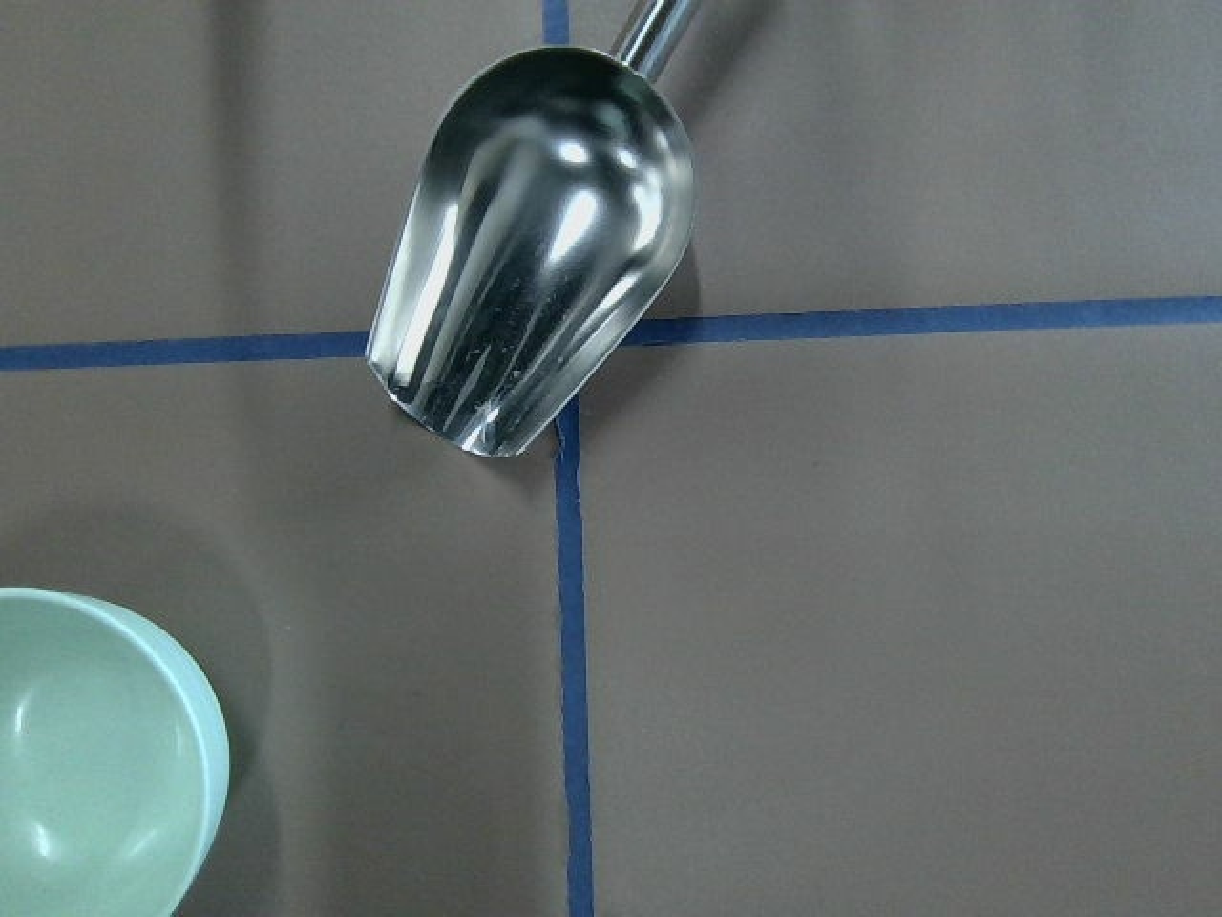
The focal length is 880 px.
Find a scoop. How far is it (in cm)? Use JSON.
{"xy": [554, 205], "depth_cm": 31.9}
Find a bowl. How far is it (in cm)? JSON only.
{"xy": [111, 725], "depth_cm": 35.0}
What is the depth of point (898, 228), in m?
0.341
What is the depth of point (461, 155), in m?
0.315
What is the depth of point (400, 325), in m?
0.329
